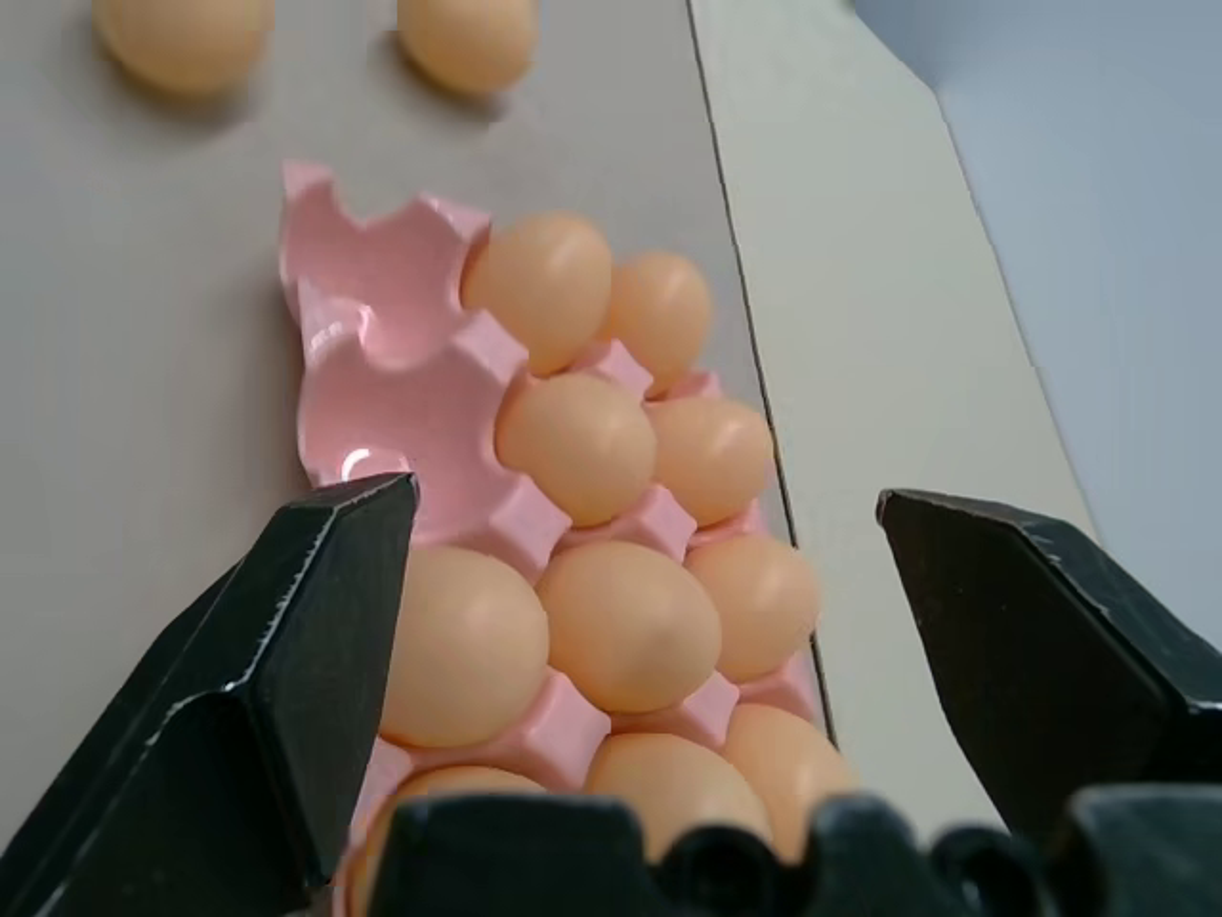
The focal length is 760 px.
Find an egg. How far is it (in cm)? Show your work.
Location: (631, 616)
Endpoints: (615, 541), (648, 712)
Apparent size = sqrt((648 - 615)^2 + (712 - 541)^2) = 174 px
Physical size ≈ 3.9 cm
Depth = focal length * physical size / apparent size = 760 * 3.9 / 174 = 17.0 cm
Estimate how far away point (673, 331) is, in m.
0.234
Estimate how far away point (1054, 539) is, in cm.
7.1
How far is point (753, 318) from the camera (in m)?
0.336
